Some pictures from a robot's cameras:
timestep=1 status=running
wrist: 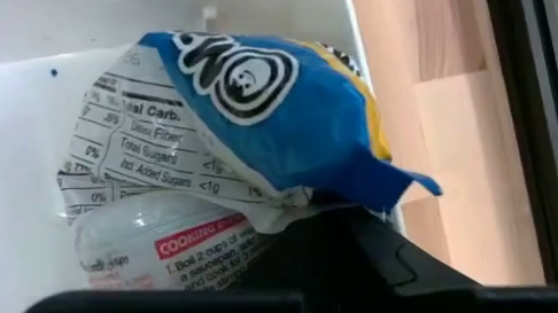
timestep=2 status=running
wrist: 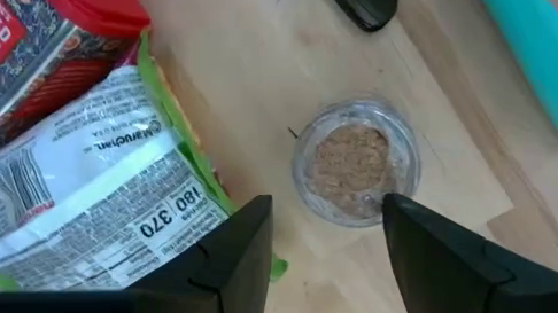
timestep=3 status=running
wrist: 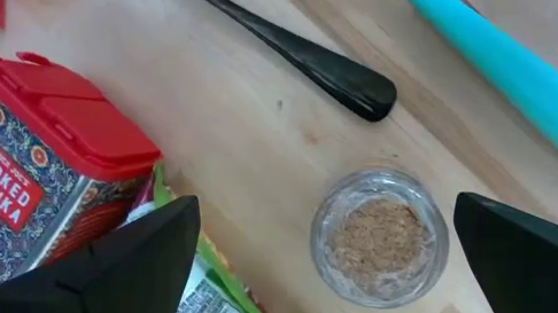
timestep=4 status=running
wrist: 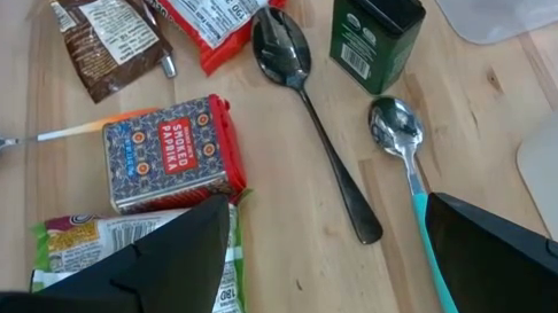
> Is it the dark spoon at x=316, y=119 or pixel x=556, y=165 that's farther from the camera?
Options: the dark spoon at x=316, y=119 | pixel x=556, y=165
the dark spoon at x=316, y=119
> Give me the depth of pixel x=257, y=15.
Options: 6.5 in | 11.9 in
11.9 in
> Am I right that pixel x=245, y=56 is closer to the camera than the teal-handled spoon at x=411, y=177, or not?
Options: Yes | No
No
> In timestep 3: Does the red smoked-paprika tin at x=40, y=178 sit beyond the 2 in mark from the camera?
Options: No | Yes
Yes
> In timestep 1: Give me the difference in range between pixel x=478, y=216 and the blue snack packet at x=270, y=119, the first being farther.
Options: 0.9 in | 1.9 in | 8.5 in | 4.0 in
4.0 in
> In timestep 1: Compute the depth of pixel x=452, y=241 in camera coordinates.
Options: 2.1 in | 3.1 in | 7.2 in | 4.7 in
7.2 in
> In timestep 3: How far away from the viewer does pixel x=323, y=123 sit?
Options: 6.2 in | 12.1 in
6.2 in
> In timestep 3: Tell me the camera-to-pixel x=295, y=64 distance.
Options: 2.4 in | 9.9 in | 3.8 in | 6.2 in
6.2 in
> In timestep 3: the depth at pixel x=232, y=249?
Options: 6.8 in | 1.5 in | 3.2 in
6.8 in
